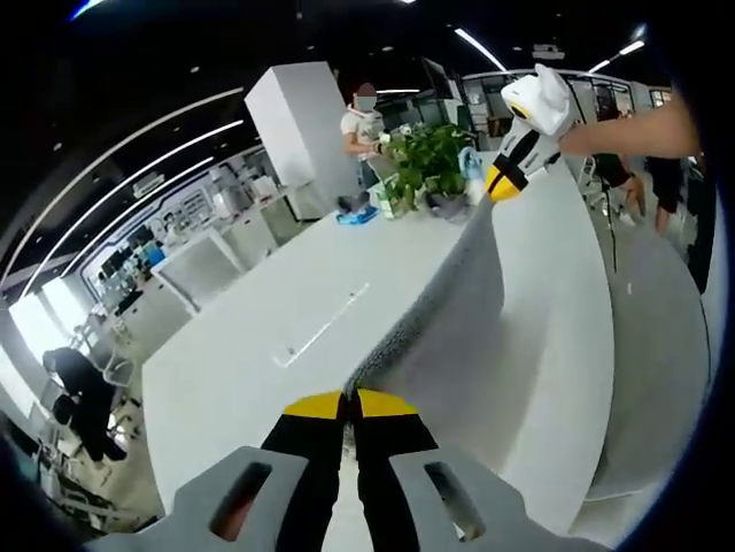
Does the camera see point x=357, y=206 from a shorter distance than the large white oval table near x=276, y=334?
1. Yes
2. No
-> 2
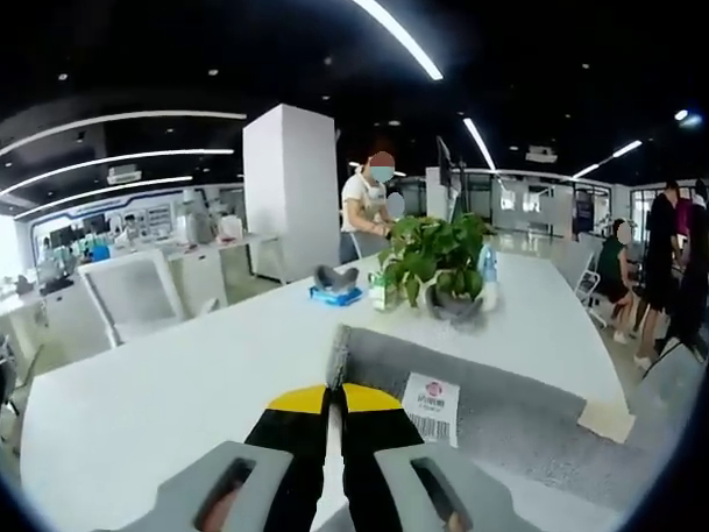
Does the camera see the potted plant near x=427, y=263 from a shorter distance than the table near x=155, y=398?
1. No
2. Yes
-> 1
